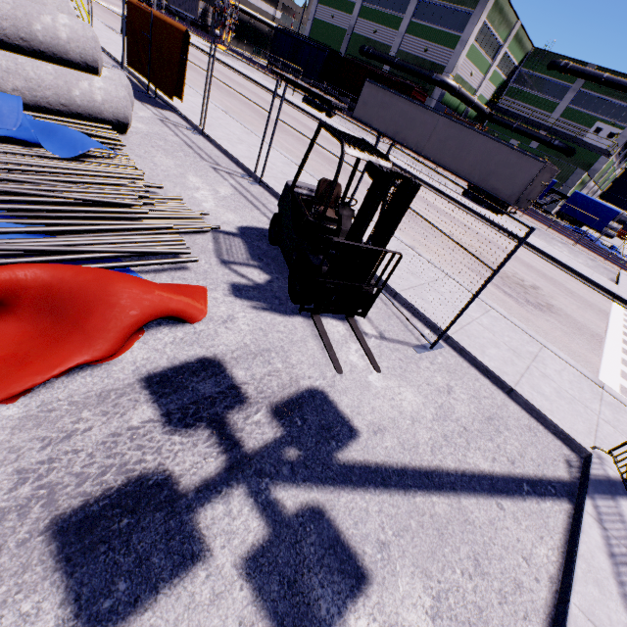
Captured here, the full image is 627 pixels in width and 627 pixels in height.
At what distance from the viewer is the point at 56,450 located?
2322 millimetres

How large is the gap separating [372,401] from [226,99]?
18.7 m

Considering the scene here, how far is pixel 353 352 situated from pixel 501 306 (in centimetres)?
600

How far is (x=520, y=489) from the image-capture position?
3.68m

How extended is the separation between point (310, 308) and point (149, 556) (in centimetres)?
319

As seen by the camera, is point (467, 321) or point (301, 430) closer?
point (301, 430)

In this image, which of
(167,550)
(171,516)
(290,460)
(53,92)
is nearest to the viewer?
(167,550)

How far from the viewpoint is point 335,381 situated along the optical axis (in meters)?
3.89

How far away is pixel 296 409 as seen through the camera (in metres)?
3.37

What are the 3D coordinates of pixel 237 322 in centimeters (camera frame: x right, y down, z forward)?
(-98, 12, 404)

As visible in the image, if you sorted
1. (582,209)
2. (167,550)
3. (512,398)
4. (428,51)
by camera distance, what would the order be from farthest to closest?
(428,51) > (582,209) > (512,398) > (167,550)

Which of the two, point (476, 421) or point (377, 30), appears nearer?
point (476, 421)

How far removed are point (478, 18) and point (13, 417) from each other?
4583 centimetres

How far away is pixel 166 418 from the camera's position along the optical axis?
110 inches

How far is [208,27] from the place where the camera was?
56750mm

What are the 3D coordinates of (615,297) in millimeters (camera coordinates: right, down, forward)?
(13813, -739, 14328)

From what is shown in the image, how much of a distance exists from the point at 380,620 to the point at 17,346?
11.9 feet

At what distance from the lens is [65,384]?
2.69m

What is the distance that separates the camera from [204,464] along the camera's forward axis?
2619 mm

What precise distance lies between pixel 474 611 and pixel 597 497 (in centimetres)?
254

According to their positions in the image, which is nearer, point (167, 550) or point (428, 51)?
point (167, 550)

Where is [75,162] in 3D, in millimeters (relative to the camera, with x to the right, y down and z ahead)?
(-3845, -2450, 5074)

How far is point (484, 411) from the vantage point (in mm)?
4527
